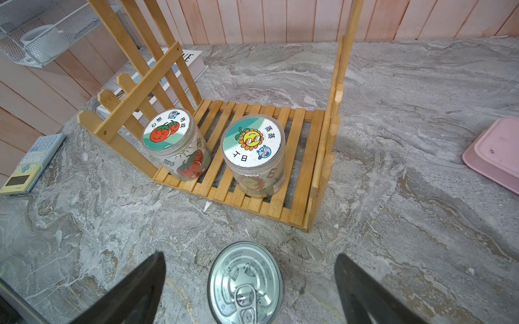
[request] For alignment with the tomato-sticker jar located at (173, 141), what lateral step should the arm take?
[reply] 108 mm left
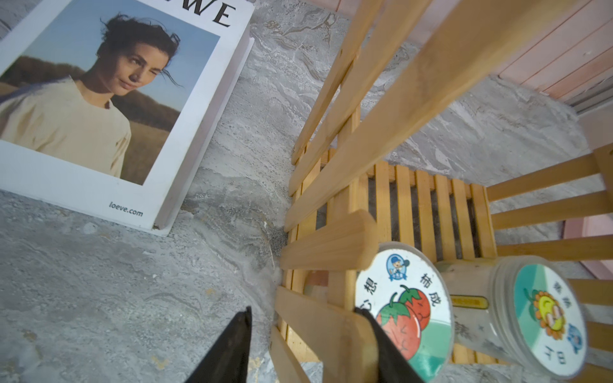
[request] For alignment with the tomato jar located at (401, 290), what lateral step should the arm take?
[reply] 64 mm right
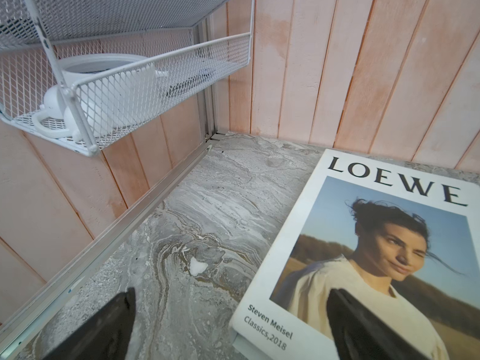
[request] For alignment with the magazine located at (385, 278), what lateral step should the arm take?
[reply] 123 mm right
